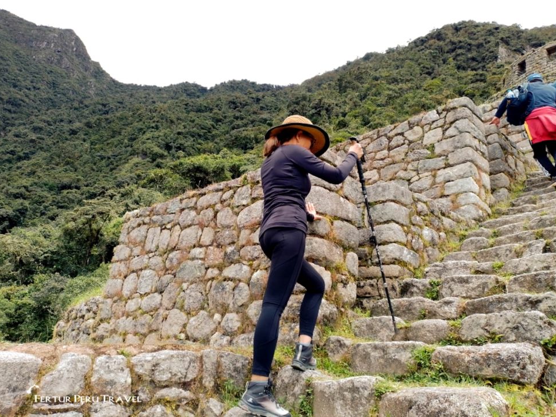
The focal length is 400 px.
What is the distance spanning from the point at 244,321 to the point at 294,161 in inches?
60.2

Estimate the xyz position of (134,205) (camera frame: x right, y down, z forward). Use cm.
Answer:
(-815, -20, 2274)

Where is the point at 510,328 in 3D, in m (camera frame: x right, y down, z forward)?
(1.26, 0.65, 2.13)

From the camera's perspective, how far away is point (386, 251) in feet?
12.3

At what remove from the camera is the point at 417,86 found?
1306 inches

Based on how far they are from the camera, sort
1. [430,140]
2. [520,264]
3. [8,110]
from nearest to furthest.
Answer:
[520,264] → [430,140] → [8,110]

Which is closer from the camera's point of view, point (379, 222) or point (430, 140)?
point (379, 222)

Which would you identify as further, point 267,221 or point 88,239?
point 88,239

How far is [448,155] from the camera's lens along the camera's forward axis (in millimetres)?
5561

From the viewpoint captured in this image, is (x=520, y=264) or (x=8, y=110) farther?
(x=8, y=110)

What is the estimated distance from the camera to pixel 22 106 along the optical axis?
69435mm

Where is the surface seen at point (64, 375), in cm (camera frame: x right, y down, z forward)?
(-114, 89, 213)

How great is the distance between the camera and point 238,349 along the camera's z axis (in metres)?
2.73

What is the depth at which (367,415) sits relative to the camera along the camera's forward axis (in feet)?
6.17

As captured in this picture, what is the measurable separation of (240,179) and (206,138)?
40.1m

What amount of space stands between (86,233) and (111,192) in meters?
12.4

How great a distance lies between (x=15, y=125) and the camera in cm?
6276

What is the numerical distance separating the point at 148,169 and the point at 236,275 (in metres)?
34.6

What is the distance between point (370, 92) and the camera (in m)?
34.4

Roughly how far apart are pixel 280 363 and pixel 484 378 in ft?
3.87

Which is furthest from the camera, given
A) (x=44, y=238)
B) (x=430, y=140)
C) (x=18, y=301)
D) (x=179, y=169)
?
(x=179, y=169)

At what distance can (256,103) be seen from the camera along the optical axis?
52.9 metres

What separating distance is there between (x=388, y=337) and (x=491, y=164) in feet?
13.8
